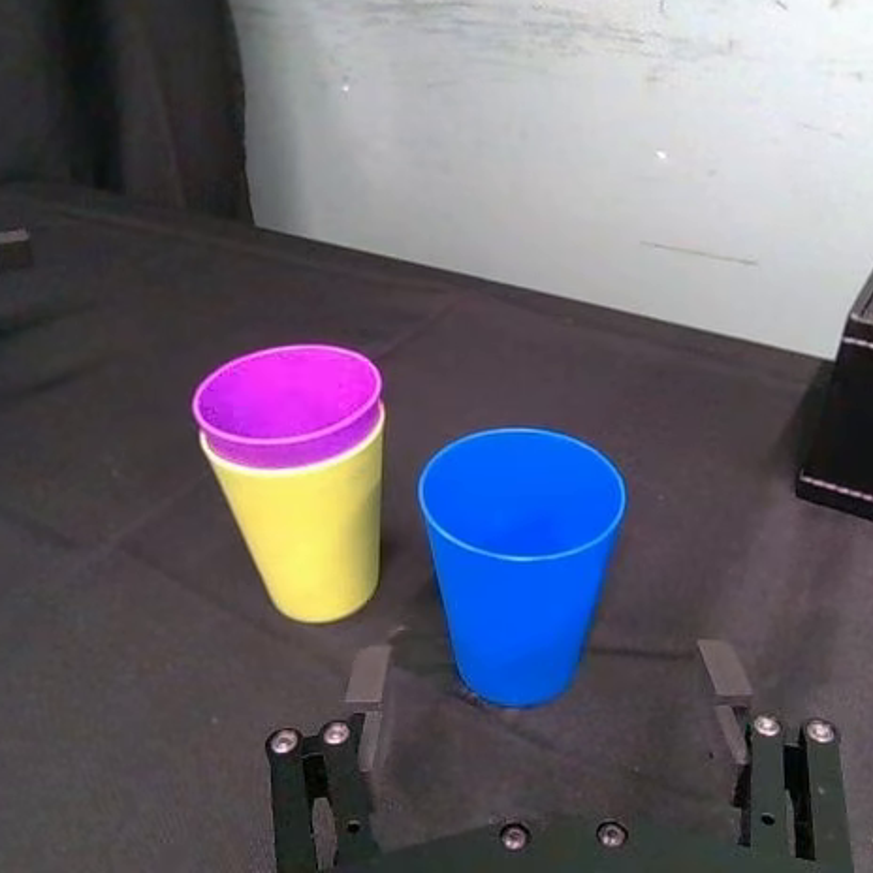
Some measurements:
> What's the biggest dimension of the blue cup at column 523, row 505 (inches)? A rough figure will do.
approximately 4 in
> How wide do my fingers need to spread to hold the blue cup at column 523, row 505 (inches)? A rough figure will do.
approximately 2 in
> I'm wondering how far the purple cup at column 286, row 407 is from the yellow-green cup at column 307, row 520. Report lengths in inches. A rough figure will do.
approximately 2 in
